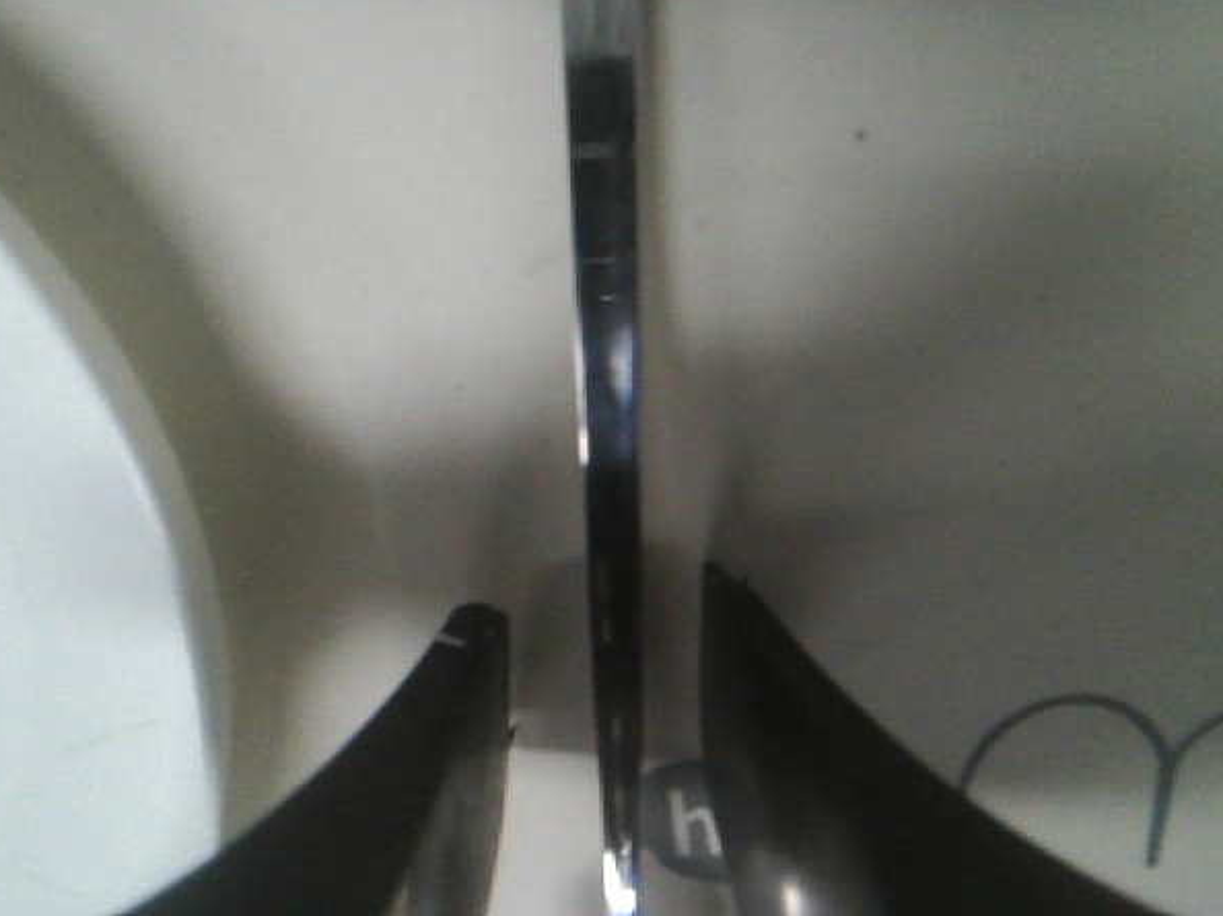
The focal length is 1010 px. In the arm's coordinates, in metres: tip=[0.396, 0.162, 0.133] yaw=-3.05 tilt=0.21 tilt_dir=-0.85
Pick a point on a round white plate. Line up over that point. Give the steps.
Round white plate: pixel (79, 777)
Spot straight below the gripper: (627, 641)
Gap right in the image ≈ -0.073 m
Gap up in the image ≈ -0.019 m
Image right, in the arm's axes = (cos(yaw), sin(yaw)) = (cos(-3.05), sin(-3.05)) = (-0.996, -0.091)
Image up, in the arm's axes = (-sin(yaw), cos(yaw)) = (0.091, -0.996)
Move = gap right × image right + gap up × image up = -0.073 × (-0.996, -0.091) + (-0.019) × (0.091, -0.996) = (0.071, 0.026) m
New position = tip + move = (0.396, 0.162) + (0.071, 0.026) = (0.467, 0.188) m
Distance to move = √(0.071² + 0.026²) = 0.076 m
Already lined up (within 0.02 m)? 0.076 ≥ 0.02, so no
